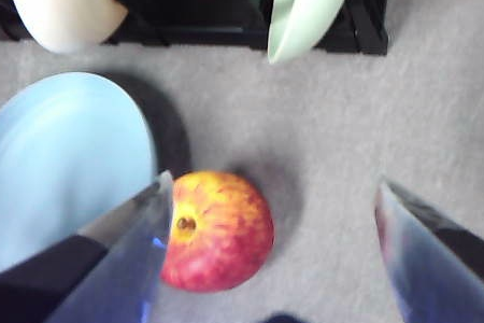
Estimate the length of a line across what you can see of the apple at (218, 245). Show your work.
Physical size ≈ 6.7 cm
Endpoints: (212, 292), (229, 173)
Apparent size = √((229 − 212)² + (292 − 173)²) = 120 px
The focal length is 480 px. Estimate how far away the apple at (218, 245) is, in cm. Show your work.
Distance = focal length × physical size ÷ apparent size = 480 × 6.7 ÷ 120 = 26.8 cm
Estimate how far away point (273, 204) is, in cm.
32.6
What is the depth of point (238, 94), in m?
0.362
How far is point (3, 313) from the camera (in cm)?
6.5
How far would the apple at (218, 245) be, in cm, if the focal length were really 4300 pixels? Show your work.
Distance = focal length × physical size ÷ apparent size = 4300 × 6.7 ÷ 120 = 240.1 cm
